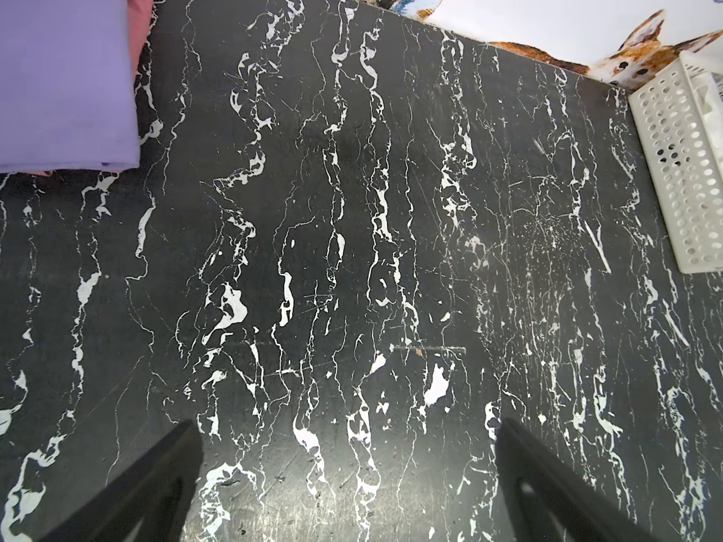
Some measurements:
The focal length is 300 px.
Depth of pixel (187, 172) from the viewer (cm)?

30.6 cm

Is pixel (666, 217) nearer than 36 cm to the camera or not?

nope

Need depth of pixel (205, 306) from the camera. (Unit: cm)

28.8 cm

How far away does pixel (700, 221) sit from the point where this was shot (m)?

0.469 m

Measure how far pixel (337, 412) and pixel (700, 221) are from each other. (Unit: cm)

58.6 cm

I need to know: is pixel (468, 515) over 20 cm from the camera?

yep

